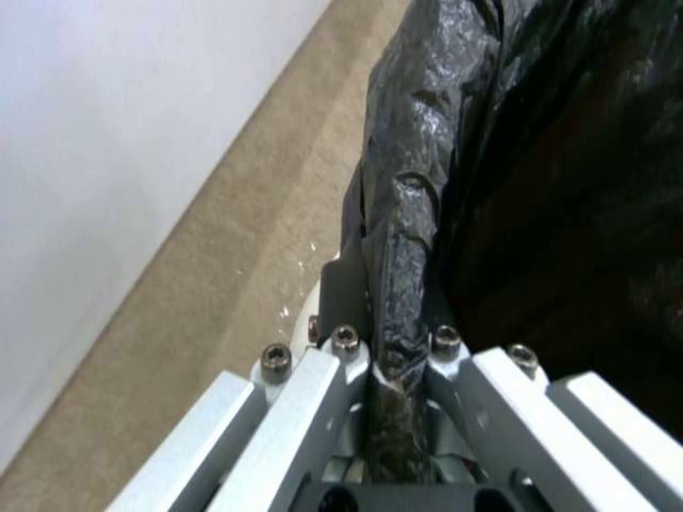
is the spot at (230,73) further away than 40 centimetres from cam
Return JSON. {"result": true}
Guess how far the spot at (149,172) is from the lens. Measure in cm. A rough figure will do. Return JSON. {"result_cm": 47}
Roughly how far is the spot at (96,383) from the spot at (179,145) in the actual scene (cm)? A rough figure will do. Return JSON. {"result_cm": 27}
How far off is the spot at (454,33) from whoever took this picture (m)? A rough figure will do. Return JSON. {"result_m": 0.13}
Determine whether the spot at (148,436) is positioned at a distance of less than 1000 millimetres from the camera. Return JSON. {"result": true}
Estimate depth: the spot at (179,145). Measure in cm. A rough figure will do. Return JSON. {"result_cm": 52}
